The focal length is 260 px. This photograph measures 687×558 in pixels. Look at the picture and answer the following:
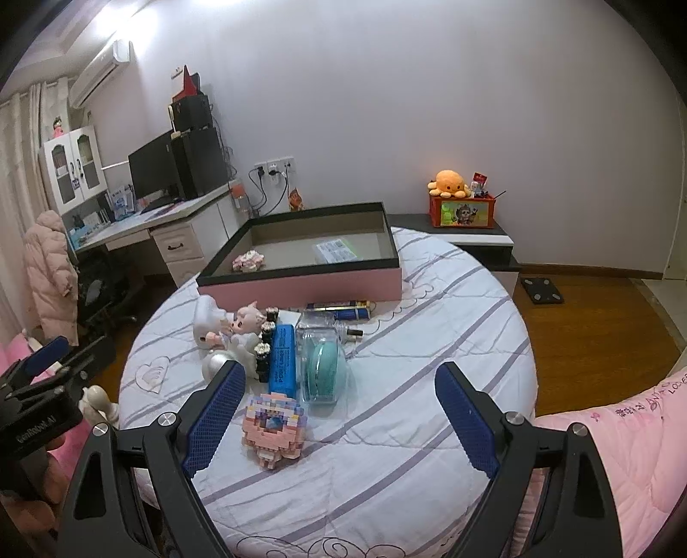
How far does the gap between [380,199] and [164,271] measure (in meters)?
1.985

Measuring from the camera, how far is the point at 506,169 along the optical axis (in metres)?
1.154

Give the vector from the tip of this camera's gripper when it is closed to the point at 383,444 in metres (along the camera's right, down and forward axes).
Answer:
(0.035, 0.084, 0.057)

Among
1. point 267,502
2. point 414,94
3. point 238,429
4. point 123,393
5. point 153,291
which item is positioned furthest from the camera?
point 153,291

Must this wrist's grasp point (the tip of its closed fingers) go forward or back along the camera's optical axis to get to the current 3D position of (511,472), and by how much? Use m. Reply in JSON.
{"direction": "back", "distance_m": 0.084}

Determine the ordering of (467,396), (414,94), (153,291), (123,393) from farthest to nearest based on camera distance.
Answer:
(153,291)
(414,94)
(123,393)
(467,396)

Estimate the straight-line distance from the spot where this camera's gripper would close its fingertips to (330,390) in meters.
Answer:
0.100

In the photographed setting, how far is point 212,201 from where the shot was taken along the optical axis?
1.247 m

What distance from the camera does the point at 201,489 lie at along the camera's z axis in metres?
0.158

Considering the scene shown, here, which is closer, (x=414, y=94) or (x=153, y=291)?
(x=414, y=94)

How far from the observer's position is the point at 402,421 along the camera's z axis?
0.200m

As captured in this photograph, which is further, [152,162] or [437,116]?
[152,162]

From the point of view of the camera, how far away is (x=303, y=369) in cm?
22.3

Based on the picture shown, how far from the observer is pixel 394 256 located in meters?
0.320

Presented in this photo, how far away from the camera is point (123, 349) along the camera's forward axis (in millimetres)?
1402

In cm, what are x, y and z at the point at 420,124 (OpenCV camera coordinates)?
(42.9, -88.5, 112.9)

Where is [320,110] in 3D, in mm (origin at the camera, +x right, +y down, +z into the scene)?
(-97, -979, 1163)

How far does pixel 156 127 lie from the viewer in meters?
1.263

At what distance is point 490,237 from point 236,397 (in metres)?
1.298

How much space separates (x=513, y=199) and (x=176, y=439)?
1.720 m

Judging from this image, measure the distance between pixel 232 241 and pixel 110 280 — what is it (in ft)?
5.751

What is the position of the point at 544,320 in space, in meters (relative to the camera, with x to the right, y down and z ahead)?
(1.132, 0.146, 1.128)

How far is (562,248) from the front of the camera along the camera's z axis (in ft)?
4.324

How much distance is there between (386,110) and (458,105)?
39.1cm

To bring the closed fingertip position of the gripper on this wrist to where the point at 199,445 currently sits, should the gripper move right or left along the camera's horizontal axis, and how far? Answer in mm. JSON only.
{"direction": "left", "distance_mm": 44}

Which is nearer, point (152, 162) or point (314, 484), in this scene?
point (314, 484)

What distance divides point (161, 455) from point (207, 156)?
1545 millimetres
